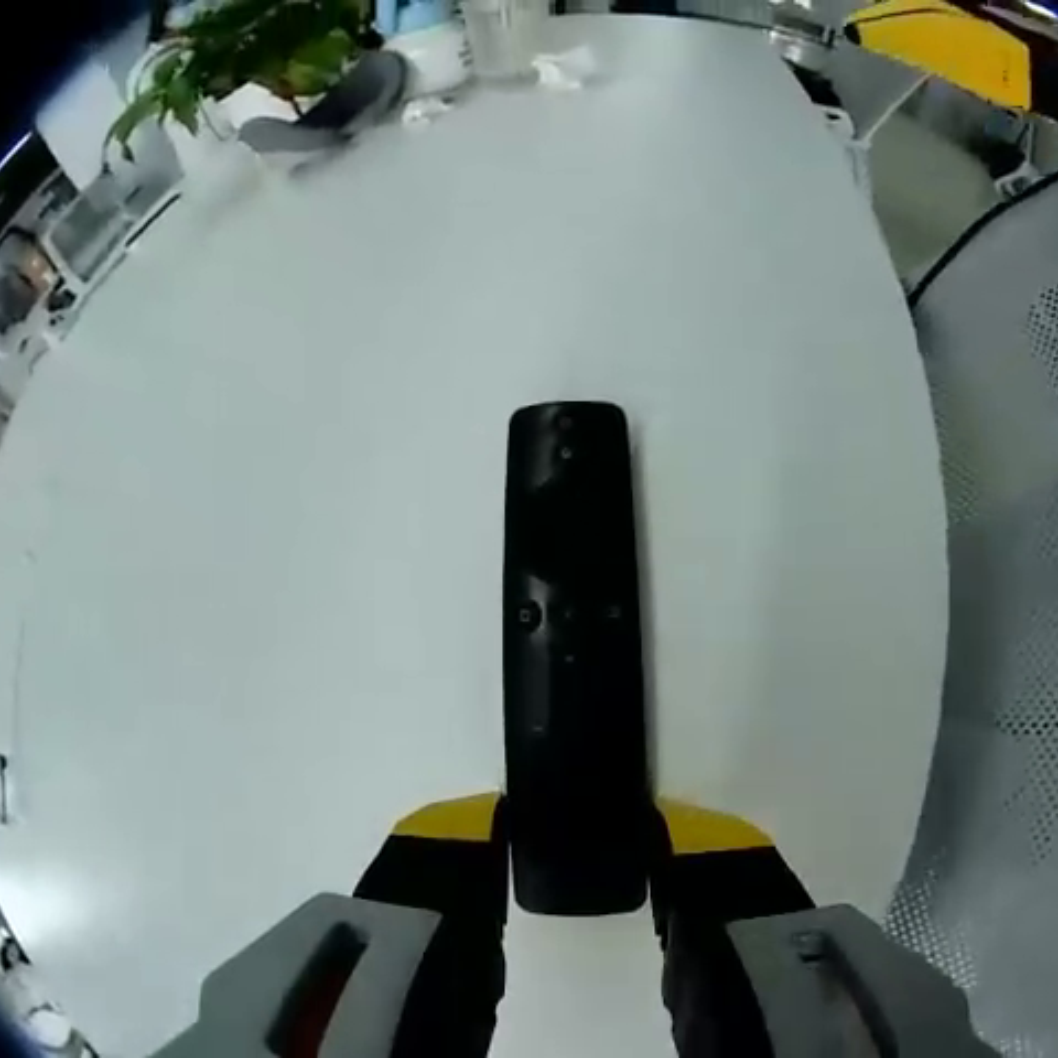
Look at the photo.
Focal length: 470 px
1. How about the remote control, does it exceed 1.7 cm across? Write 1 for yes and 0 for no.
1
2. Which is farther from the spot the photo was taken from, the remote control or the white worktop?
That's the white worktop.
